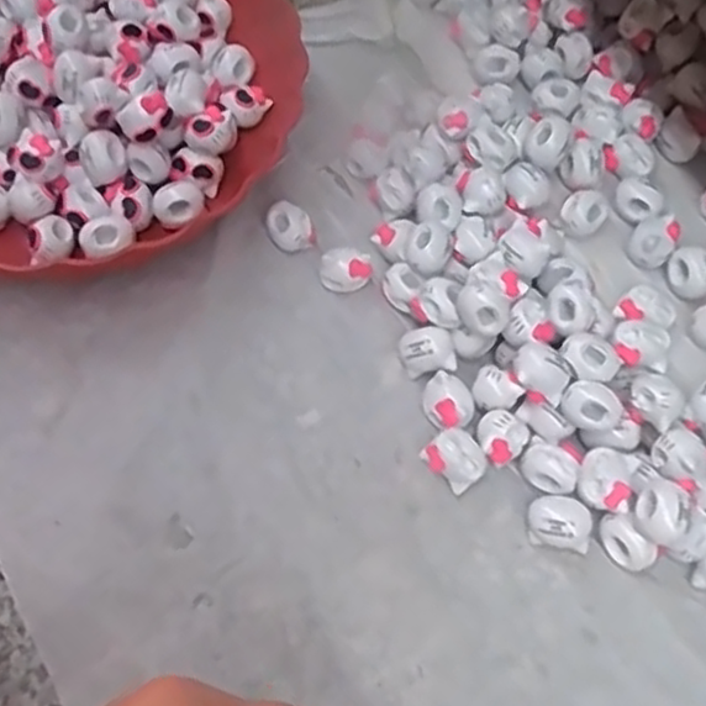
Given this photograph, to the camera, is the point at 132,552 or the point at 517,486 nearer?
the point at 132,552

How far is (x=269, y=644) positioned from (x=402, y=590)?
6.0 centimetres

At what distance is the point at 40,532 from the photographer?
1.116 ft

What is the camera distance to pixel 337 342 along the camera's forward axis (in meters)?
0.400

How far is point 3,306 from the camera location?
1.259ft

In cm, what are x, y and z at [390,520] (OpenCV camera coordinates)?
(1.6, 7.3, 36.5)

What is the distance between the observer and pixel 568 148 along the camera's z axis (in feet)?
1.346

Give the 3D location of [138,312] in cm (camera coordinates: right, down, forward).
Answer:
(-10.4, -1.9, 38.9)

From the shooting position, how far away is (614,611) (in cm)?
35.9

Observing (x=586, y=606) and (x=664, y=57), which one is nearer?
(x=586, y=606)

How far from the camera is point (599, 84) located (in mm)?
440

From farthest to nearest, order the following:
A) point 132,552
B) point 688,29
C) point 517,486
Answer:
1. point 688,29
2. point 517,486
3. point 132,552

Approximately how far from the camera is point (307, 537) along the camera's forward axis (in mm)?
357

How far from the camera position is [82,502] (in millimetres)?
344

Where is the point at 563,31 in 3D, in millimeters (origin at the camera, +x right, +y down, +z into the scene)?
(116, -177, 444)

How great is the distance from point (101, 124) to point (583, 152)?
0.241 metres

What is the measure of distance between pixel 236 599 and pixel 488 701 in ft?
0.356

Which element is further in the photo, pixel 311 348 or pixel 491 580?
pixel 311 348

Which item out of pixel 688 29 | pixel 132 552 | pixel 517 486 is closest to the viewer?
pixel 132 552

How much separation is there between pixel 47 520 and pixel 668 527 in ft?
0.841

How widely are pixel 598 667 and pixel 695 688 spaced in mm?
40

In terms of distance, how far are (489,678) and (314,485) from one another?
0.345ft

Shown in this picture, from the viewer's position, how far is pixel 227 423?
0.369m
